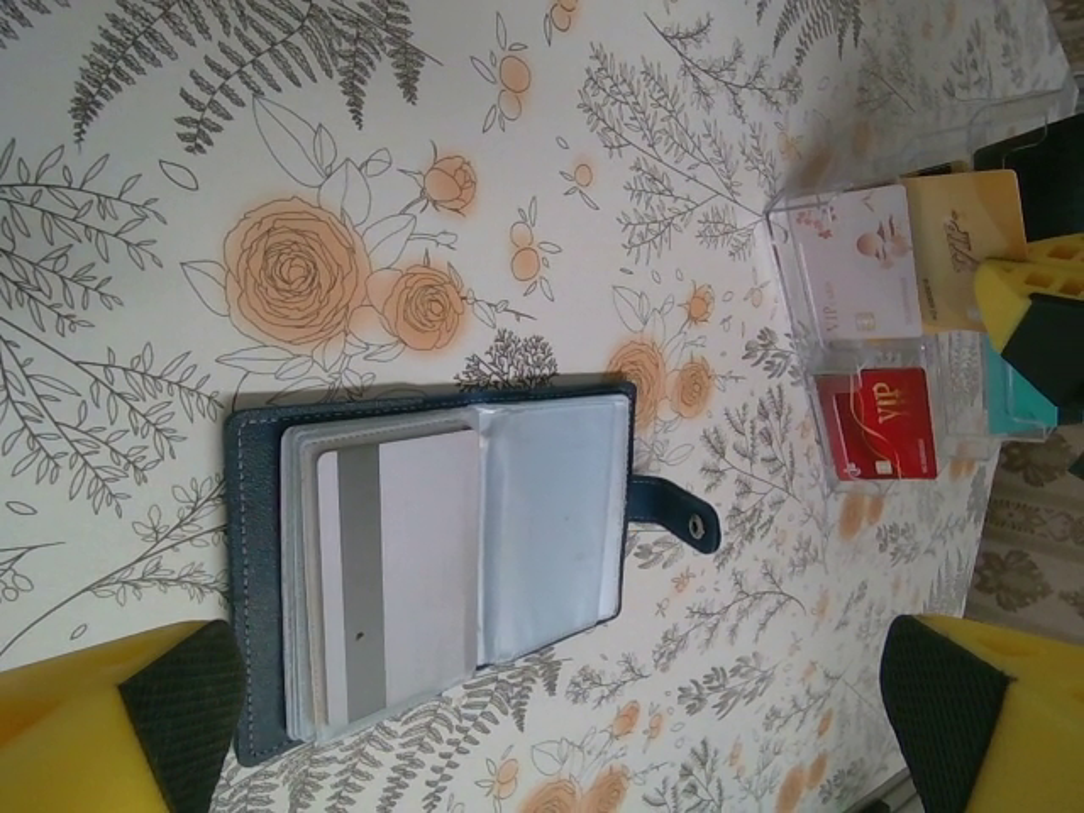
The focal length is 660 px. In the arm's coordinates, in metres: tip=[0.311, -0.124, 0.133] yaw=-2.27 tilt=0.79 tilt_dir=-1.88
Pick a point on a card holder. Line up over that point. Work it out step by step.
Card holder: pixel (517, 507)
Spot straight below the gripper: (270, 484)
Gap right in the image ≈ 0.082 m
Gap up in the image ≈ -0.024 m
Image right, in the arm's axes = (cos(yaw), sin(yaw)) = (cos(-2.27), sin(-2.27)) = (-0.644, -0.765)
Image up, in the arm's axes = (-sin(yaw), cos(yaw)) = (0.765, -0.644)
Move = gap right * image right + gap up * image up = 0.082 * (-0.644, -0.765) + (-0.024) * (0.765, -0.644) = (-0.071, -0.047) m
Target = tip + move = (0.311, -0.124) + (-0.071, -0.047) = (0.240, -0.171) m
Distance to move = sqrt((-0.071)^2 + (-0.047)^2) = 0.085 m
Lined up to begin with (within 0.02 m)? 0.085 >= 0.02, so no
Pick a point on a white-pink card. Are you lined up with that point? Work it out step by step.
White-pink card: pixel (852, 237)
Spot straight below the gripper: (270, 484)
Gap right in the image ≈ 0.281 m
Gap up in the image ≈ 0.074 m
Image right, in the arm's axes = (cos(yaw), sin(yaw)) = (cos(-2.27), sin(-2.27)) = (-0.644, -0.765)
Image up, in the arm's axes = (-sin(yaw), cos(yaw)) = (0.765, -0.644)
Move = gap right * image right + gap up * image up = 0.281 * (-0.644, -0.765) + 0.074 * (0.765, -0.644) = (-0.124, -0.263) m
Target = tip + move = (0.311, -0.124) + (-0.124, -0.263) = (0.187, -0.387) m
Distance to move = sqrt((-0.124)^2 + (-0.263)^2) = 0.291 m
Lined up (within 0.02 m)? 0.291 >= 0.02, so no
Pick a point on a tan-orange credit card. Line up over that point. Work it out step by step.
Tan-orange credit card: pixel (966, 212)
Spot straight below the gripper: (270, 484)
Gap right in the image ≈ 0.293 m
Gap up in the image ≈ 0.083 m
Image right, in the arm's axes = (cos(yaw), sin(yaw)) = (cos(-2.27), sin(-2.27)) = (-0.644, -0.765)
Image up, in the arm's axes = (-sin(yaw), cos(yaw)) = (0.765, -0.644)
Move = gap right * image right + gap up * image up = 0.293 * (-0.644, -0.765) + 0.083 * (0.765, -0.644) = (-0.125, -0.278) m
Target = tip + move = (0.311, -0.124) + (-0.125, -0.278) = (0.186, -0.402) m
Distance to move = sqrt((-0.125)^2 + (-0.278)^2) = 0.305 m
Lined up to begin with (within 0.02 m)? 0.305 >= 0.02, so no
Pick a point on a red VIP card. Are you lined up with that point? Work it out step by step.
Red VIP card: pixel (878, 419)
Spot straight below the gripper: (270, 484)
Gap right in the image ≈ 0.336 m
Gap up in the image ≈ -0.027 m (measured parallel to the ground, though from here the point appears above the landing spot)
Image right, in the arm's axes = (cos(yaw), sin(yaw)) = (cos(-2.27), sin(-2.27)) = (-0.644, -0.765)
Image up, in the arm's axes = (-sin(yaw), cos(yaw)) = (0.765, -0.644)
Move = gap right * image right + gap up * image up = 0.336 * (-0.644, -0.765) + (-0.027) * (0.765, -0.644) = (-0.237, -0.240) m
Target = tip + move = (0.311, -0.124) + (-0.237, -0.240) = (0.074, -0.364) m
Distance to move = sqrt((-0.237)^2 + (-0.240)^2) = 0.337 m
Lined up (within 0.02 m)? 0.337 >= 0.02, so no
